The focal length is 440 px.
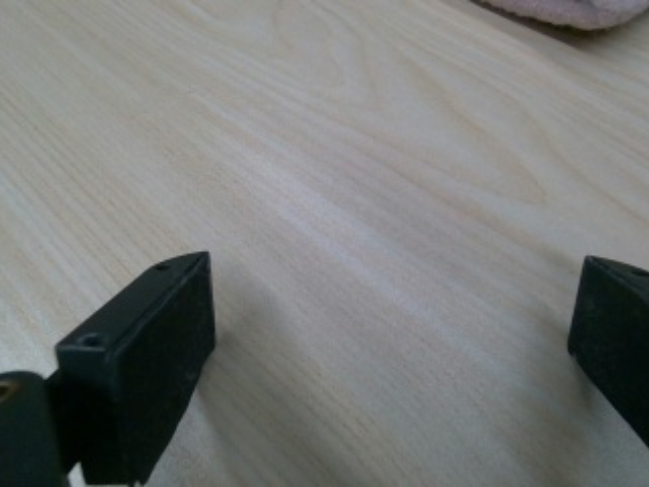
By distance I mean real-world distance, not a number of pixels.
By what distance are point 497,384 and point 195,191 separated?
3.61 inches

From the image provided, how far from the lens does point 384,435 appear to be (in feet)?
0.30

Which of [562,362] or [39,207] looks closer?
[562,362]

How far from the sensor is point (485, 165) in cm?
12.4

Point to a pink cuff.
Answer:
(577, 11)

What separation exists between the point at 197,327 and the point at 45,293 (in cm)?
5.6

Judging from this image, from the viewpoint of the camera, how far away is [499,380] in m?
0.10

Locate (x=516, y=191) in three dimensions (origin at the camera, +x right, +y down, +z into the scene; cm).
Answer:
(5.3, -1.4, 11.9)

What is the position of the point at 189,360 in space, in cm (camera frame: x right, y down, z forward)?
(-2.4, 2.0, 7.9)

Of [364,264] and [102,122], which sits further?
[102,122]

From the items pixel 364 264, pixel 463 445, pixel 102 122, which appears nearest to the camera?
pixel 463 445

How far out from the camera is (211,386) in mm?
99

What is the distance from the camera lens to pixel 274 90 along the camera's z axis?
0.14m

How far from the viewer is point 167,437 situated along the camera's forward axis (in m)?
0.07

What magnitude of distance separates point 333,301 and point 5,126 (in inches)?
4.61

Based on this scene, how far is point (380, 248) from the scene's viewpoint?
0.370ft

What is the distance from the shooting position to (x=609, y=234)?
0.11 meters

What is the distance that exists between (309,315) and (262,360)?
1.5 centimetres
